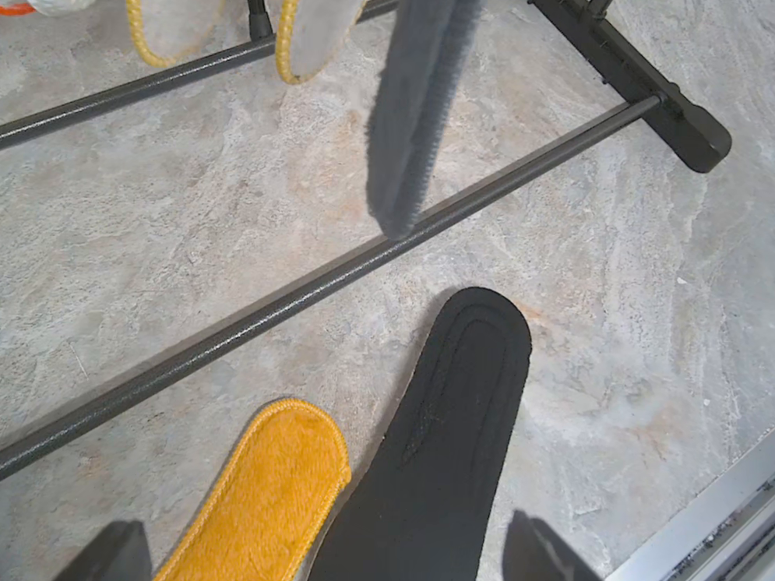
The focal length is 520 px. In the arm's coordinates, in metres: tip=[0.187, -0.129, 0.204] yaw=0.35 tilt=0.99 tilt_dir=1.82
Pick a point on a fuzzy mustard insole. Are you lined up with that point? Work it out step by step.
Fuzzy mustard insole: at (228, 572)
Spot straight below the gripper: (270, 547)
Error right in the picture ≈ -0.020 m
Error up in the picture ≈ -0.010 m
Picture right, in the arm's axes = (cos(yaw), sin(yaw)) = (cos(0.35), sin(0.35)) = (0.939, 0.343)
Picture up, in the arm's axes = (-sin(yaw), cos(yaw)) = (-0.343, 0.939)
Move = error right * picture right + error up * picture up = -0.020 * (0.939, 0.343) + (-0.010) * (-0.343, 0.939) = (-0.015, -0.016) m
New position = tip + move = (0.187, -0.129) + (-0.015, -0.016) = (0.172, -0.145) m
Distance to move = sqrt((-0.015)^2 + (-0.016)^2) = 0.022 m
Lined up (within 0.02 m)? 0.022 >= 0.02, so no
